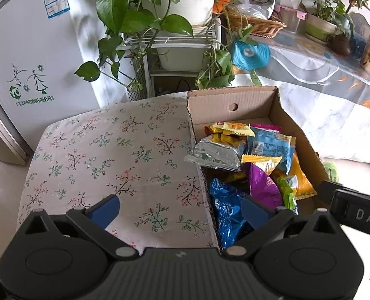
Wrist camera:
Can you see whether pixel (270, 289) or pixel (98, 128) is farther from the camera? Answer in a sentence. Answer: My answer is pixel (98, 128).
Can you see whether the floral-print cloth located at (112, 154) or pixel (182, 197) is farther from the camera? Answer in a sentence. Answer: My answer is the floral-print cloth located at (112, 154).
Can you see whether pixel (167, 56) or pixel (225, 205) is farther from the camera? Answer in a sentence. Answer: My answer is pixel (167, 56).
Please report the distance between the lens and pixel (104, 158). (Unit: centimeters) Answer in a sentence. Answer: It's 34.1 cm away.
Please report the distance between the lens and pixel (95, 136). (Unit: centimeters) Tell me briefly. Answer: Approximately 38.4 cm.
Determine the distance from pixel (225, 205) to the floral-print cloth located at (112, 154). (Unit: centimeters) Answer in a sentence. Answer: That's roughly 24.1 cm.
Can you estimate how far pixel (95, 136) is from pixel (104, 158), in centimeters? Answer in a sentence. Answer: It comes to 7.6 cm.
